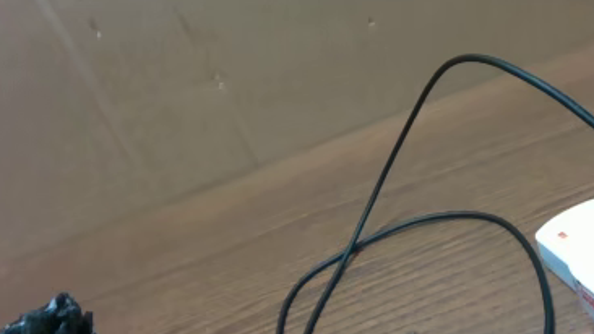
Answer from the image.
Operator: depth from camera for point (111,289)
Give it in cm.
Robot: 56.7
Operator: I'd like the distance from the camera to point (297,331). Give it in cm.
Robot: 38.3
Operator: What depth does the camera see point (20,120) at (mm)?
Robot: 677
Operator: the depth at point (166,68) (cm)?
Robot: 62.7
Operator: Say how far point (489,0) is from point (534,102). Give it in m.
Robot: 0.133
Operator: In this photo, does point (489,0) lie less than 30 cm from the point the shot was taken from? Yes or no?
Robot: no
